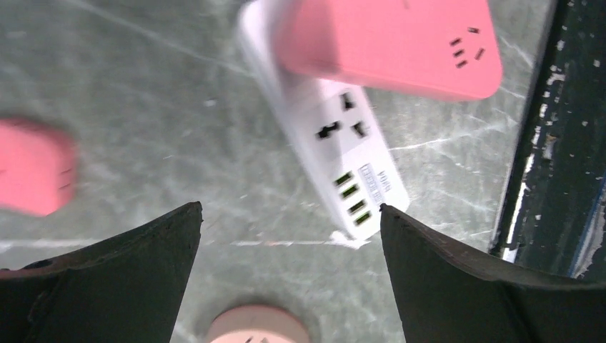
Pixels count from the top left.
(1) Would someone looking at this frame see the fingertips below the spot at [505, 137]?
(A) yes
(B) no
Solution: A
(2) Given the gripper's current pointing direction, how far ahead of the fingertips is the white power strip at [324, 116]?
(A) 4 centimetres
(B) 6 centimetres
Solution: B
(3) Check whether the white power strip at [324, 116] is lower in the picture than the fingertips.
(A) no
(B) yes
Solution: A
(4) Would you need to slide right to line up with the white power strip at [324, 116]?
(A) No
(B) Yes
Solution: B
